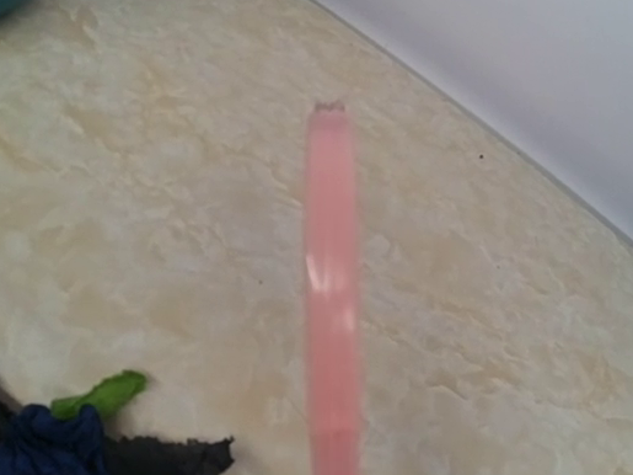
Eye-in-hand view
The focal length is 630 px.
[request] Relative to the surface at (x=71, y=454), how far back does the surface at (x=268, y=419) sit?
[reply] 8.2 centimeters
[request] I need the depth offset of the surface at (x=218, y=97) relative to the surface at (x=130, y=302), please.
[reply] 11.7 centimeters
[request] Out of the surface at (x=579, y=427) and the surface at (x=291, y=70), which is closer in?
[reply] the surface at (x=579, y=427)
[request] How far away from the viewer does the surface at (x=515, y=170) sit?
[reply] 52.4 centimeters
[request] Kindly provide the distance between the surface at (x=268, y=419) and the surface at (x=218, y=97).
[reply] 22.7 centimeters
